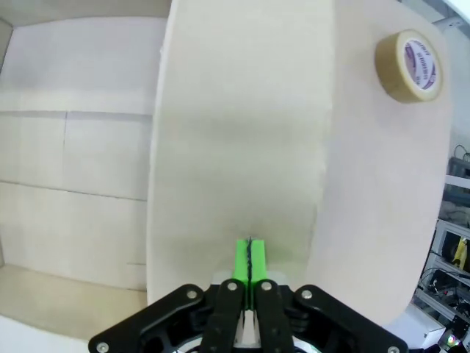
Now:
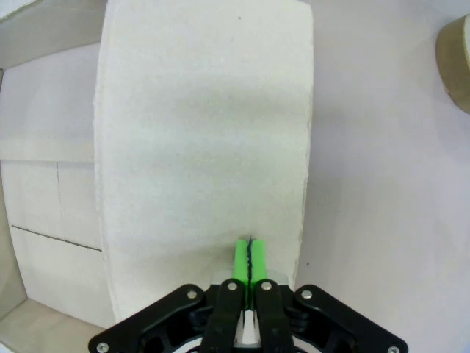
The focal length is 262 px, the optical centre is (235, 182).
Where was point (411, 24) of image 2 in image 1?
[358, 36]
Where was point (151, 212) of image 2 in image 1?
[202, 125]
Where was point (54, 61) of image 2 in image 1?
[75, 25]
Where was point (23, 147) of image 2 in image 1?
[28, 100]
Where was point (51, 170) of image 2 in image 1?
[59, 121]
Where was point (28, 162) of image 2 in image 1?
[32, 114]
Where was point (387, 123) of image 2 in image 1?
[336, 101]
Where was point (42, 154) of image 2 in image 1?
[50, 106]
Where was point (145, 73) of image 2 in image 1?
[208, 37]
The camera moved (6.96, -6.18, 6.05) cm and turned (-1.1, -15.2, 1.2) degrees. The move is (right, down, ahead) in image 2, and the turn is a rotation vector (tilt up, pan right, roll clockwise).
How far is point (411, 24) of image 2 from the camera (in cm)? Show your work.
Same point in image 1: (358, 36)
Lens distortion: too large to triangulate
Estimated depth ≈ 18.6 cm
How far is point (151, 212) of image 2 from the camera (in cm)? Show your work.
Same point in image 1: (202, 125)
Lens distortion: small
Corrected for the turn = (202, 125) rotated by (1.1, 15.2, -1.2) degrees = (271, 120)
Parallax in x = 271 - 151 = 120 px
Pixels from centre = 271 - 235 = 36 px
Depth = (focal length * move right - pixels from centre * move ahead) / parallax = (262 * 6.96 - 36 * 6.05) / 120 = (1823.52 - 217.8) / 120 = 1605.72 / 120 = 13.4 cm
